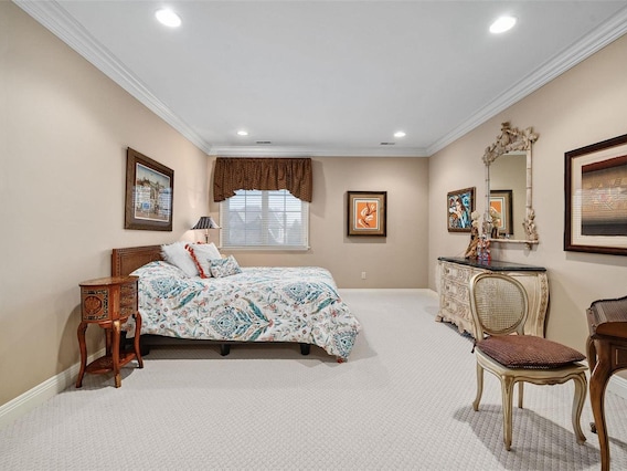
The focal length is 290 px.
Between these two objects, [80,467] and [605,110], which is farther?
[605,110]

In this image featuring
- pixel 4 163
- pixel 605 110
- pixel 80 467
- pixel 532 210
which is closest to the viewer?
pixel 80 467

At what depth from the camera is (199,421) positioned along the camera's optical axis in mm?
1849

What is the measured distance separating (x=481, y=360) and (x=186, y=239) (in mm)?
4152

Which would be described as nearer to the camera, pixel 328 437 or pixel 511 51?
pixel 328 437

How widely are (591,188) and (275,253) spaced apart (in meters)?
4.37

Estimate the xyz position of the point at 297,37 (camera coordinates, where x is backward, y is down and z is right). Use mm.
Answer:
(-2343, -1591, -128)

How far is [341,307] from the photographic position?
280 centimetres

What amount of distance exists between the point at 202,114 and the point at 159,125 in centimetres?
56

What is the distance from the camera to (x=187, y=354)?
291 centimetres

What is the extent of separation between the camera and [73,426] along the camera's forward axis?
71.2 inches

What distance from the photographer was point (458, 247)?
177 inches

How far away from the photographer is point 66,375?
89.4 inches

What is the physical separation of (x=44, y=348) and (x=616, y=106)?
180 inches

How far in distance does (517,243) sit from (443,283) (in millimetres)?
1033

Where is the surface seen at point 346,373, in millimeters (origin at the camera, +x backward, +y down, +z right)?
(-2512, 1185, 282)

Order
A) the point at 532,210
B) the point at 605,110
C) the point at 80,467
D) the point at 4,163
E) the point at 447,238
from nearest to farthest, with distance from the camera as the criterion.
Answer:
the point at 80,467, the point at 4,163, the point at 605,110, the point at 532,210, the point at 447,238

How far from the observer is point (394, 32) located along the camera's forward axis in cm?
228

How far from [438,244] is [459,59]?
317cm

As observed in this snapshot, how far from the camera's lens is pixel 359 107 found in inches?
145

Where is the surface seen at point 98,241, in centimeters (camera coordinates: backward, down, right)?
(-264, 5, -193)

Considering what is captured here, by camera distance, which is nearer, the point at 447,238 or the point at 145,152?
the point at 145,152

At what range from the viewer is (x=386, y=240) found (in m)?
5.54
